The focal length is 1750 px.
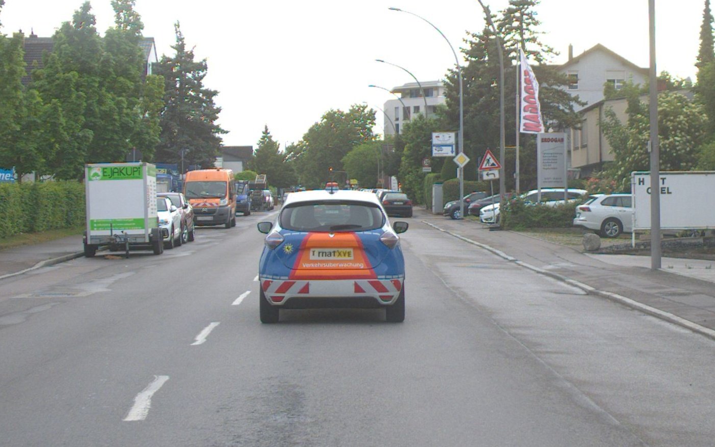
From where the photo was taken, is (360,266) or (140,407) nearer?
(140,407)

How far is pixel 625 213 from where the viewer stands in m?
56.4

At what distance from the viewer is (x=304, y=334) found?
19.0 meters

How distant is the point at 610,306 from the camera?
2374cm

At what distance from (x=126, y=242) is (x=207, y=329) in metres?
23.7

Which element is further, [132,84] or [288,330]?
[132,84]

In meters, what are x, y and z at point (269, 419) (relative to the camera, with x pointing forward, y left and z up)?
(11.95, 0.60, -1.32)

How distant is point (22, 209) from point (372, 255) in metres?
31.8

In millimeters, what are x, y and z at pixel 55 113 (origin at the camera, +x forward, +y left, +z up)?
(54961, 9440, 3418)

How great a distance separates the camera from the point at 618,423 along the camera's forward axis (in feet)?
38.3

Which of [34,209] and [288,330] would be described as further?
[34,209]

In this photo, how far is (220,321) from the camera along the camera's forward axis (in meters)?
20.7

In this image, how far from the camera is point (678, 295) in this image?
990 inches

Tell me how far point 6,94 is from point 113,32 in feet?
102

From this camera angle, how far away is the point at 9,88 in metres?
46.8

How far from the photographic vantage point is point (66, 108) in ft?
179

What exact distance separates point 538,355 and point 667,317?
235 inches

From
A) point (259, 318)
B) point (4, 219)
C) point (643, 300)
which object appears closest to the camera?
point (259, 318)

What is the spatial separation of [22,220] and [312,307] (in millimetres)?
31736

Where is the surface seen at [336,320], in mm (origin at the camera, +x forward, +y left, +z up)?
(20329, 241, -1124)

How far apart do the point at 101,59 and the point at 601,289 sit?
42057 mm

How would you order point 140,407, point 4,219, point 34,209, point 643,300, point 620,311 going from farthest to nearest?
point 34,209 → point 4,219 → point 643,300 → point 620,311 → point 140,407

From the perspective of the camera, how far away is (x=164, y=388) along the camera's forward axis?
1395 centimetres
